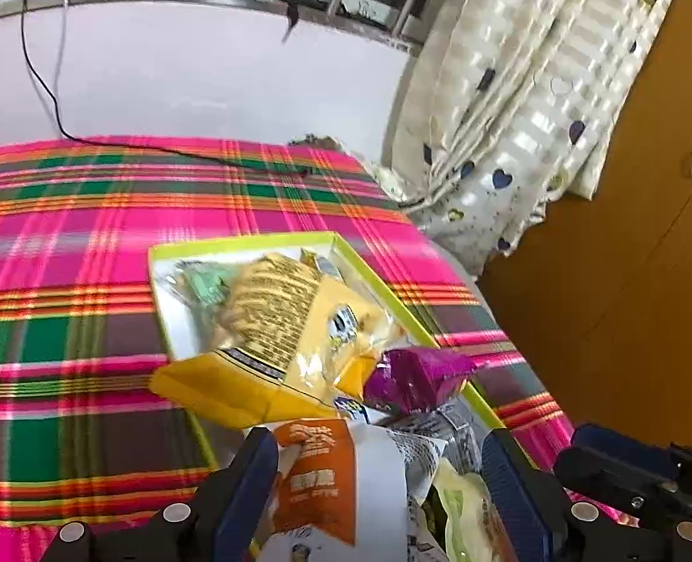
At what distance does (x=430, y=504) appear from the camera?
13.5cm

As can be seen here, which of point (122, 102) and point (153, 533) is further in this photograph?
point (122, 102)

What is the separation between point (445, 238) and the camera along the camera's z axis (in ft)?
3.030

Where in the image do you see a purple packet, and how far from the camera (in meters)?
[416,376], 0.194 meters

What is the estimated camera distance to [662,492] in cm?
8.6

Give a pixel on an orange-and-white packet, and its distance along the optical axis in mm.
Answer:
(330, 517), 96 mm

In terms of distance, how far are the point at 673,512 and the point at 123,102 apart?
796mm

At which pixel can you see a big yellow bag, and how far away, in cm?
[279, 324], 15.2 cm

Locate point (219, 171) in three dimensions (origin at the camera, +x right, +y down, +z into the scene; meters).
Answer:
(-0.151, -0.133, 0.430)

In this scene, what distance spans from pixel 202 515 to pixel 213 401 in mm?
74

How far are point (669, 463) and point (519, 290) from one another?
937mm

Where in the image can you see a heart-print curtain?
(536, 72)

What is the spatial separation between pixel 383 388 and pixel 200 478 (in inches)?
4.35

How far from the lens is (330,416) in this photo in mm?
148

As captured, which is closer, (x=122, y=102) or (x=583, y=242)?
(x=122, y=102)

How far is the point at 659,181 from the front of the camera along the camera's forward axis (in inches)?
25.47

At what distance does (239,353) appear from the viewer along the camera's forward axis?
0.144 meters

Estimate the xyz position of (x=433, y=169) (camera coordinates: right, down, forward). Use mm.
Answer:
(172, -230, 747)

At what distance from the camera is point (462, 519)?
13.5cm

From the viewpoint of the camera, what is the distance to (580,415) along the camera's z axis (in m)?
0.828

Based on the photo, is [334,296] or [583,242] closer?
[334,296]
